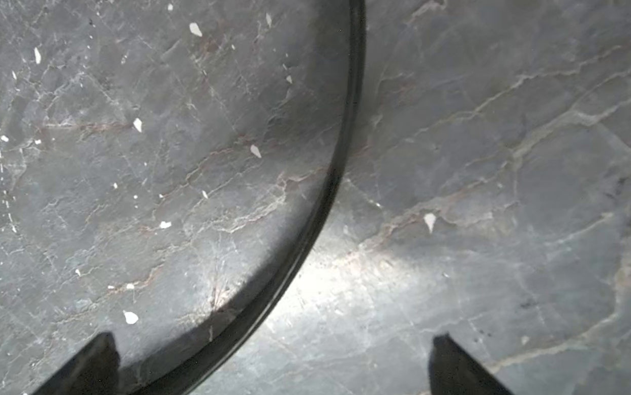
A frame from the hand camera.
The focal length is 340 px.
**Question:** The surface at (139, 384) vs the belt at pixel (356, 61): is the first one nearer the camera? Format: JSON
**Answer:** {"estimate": false}

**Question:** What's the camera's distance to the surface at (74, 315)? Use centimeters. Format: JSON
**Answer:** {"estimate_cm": 18.6}

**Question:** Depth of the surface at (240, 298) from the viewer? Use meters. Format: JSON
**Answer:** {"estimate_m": 0.172}

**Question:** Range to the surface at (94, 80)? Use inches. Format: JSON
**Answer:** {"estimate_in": 5.9}

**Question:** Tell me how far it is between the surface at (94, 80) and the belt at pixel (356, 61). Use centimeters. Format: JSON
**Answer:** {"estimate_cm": 12.3}

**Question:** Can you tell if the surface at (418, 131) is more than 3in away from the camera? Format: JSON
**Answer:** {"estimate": true}

